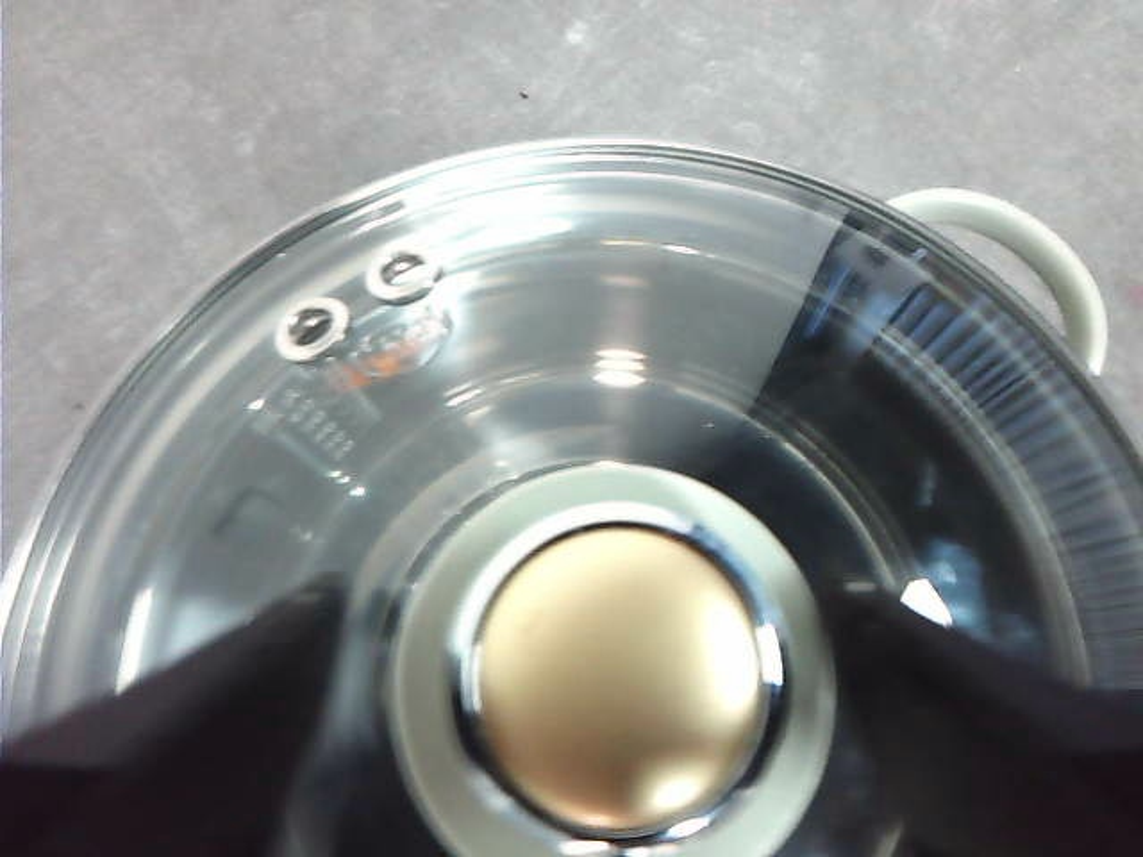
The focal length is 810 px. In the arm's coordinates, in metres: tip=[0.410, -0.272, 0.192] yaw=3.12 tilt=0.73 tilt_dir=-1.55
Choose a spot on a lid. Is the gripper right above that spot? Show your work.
Lid: at (518, 338)
Spot straight below the gripper: (584, 593)
Error right in the image ≈ -0.018 m
Error up in the image ≈ 0.070 m
Image right, in the arm's axes = (cos(yaw), sin(yaw)) = (cos(3.12), sin(3.12)) = (-1.000, 0.022)
Image up, in the arm's axes = (-sin(yaw), cos(yaw)) = (-0.022, -1.000)
Move = error right × image right + error up × image up = -0.018 × (-1.000, 0.022) + 0.070 × (-0.022, -1.000) = (0.016, -0.070) m
Target = tip + move = (0.410, -0.272) + (0.016, -0.070) = (0.426, -0.342) m
Length of the move = √(0.016² + (-0.070)²) = 0.072 m
Lined up (within 0.02 m)? 0.072 ≥ 0.02, so no
